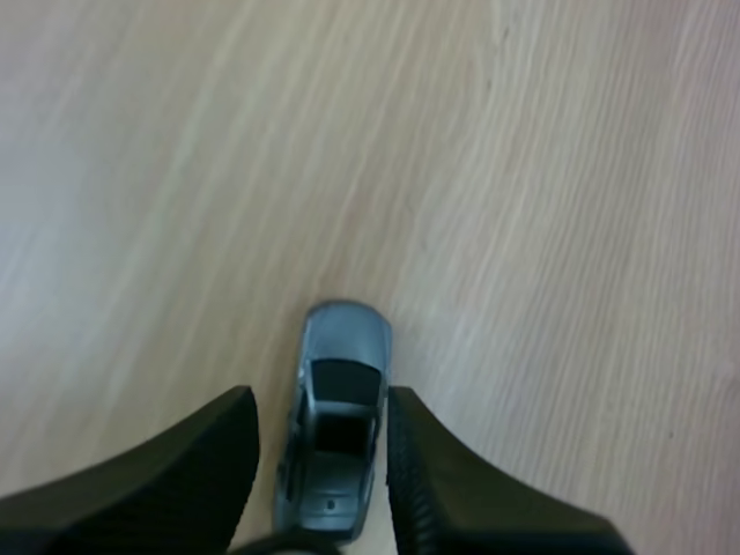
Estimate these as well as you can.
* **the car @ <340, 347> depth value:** 13 cm
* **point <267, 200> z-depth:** 14 cm
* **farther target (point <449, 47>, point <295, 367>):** point <449, 47>
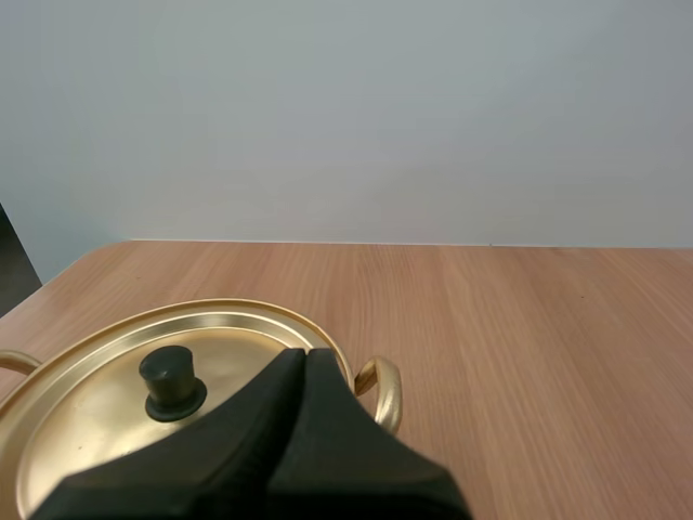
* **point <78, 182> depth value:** 49 cm
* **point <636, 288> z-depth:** 41 cm
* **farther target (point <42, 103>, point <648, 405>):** point <42, 103>
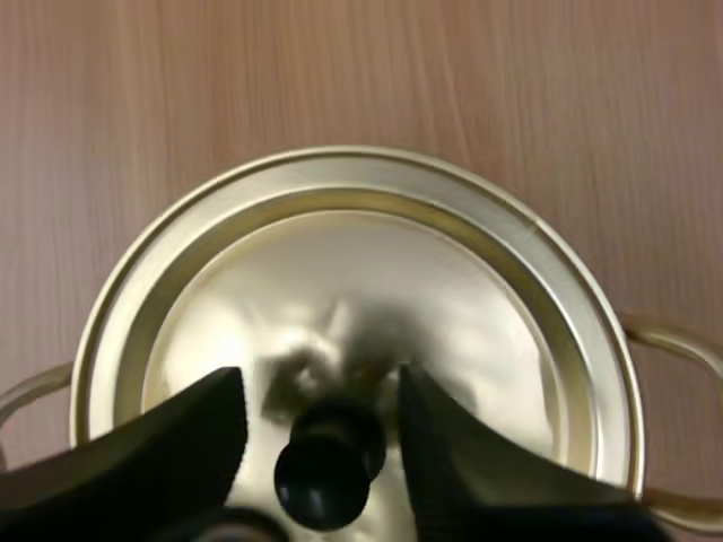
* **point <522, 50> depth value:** 19 cm
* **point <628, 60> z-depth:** 19 cm
